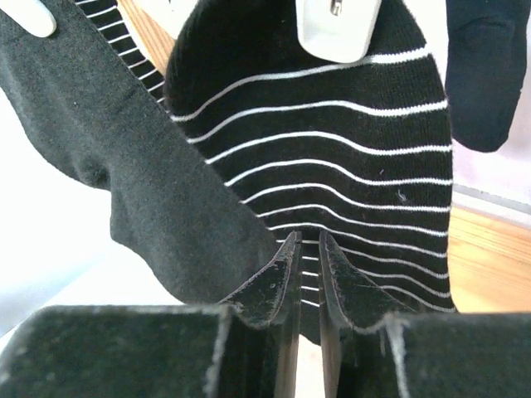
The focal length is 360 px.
(1) Looking from the camera, on which side of the striped sock near (319,134) would you fail to find the white clip near (36,24), right or left?
Solution: right
(2) If someone said the white clip near (36,24) is to the right of the striped sock near (319,134) in this photo, would they be wrong?
Solution: yes
